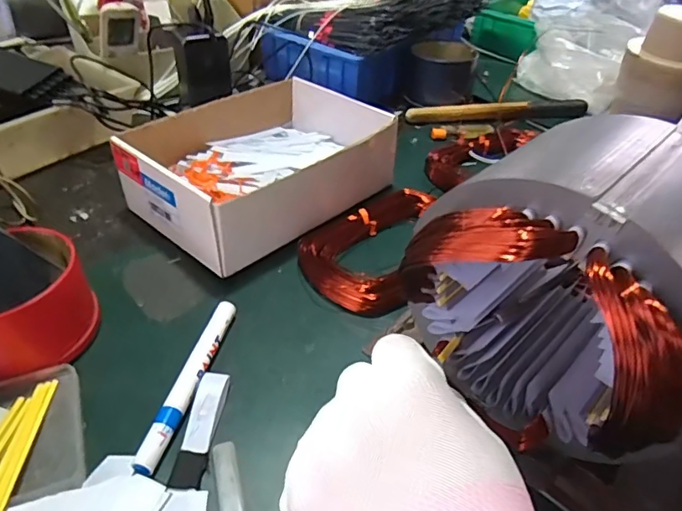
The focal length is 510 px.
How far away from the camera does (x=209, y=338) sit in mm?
395

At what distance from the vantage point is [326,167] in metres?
0.496

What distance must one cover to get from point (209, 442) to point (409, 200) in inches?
12.77

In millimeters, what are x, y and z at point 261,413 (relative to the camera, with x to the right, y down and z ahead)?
(-54, 108, 353)

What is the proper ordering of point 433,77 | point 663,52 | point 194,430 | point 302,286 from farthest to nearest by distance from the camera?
point 433,77
point 663,52
point 302,286
point 194,430

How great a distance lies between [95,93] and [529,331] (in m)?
0.552

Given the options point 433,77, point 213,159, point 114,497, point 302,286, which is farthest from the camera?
point 433,77

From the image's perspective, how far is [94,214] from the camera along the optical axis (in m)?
0.540

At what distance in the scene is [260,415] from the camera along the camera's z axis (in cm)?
35.2

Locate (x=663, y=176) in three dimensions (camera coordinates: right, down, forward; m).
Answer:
(0.170, -0.042, 0.272)

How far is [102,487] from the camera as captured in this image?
310 mm

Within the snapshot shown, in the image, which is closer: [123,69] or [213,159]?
[213,159]

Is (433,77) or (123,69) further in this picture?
(433,77)

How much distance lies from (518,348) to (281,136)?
0.428m

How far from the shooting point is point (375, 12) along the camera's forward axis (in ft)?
2.412

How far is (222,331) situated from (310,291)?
0.288 ft

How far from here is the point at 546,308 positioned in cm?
28.2

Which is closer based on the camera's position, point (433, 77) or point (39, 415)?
point (39, 415)

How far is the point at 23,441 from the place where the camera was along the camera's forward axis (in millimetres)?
332

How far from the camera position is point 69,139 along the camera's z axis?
61.6 cm

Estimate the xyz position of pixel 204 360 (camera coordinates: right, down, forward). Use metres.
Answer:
(-0.100, 0.077, 0.379)

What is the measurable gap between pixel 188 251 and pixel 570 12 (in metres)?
0.847

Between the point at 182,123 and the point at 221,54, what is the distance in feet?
0.389
